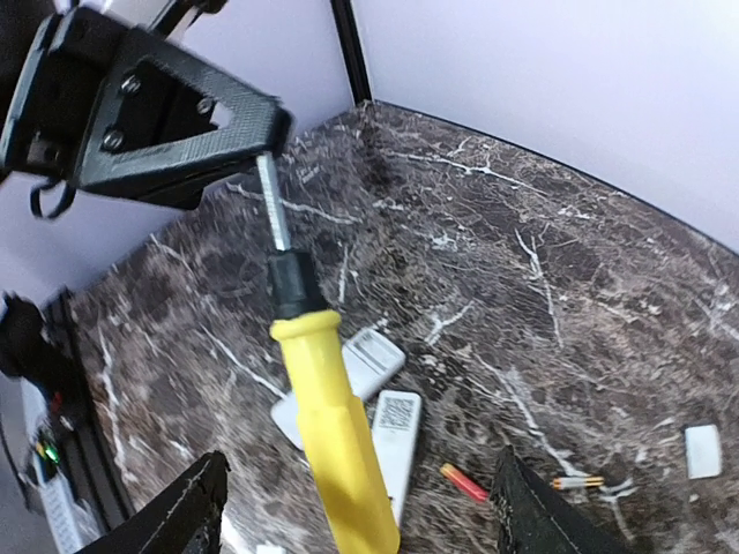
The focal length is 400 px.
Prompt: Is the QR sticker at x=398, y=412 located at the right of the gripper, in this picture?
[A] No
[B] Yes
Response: B

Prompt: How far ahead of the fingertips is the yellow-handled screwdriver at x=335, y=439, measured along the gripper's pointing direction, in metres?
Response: 0.008 m.

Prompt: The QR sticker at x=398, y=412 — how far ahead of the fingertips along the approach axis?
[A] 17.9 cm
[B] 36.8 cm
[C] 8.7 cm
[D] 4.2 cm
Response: A

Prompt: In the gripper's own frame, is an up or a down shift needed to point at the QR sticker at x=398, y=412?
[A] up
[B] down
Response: B

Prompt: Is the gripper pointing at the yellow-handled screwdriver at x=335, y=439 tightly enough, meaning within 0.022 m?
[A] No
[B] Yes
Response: B

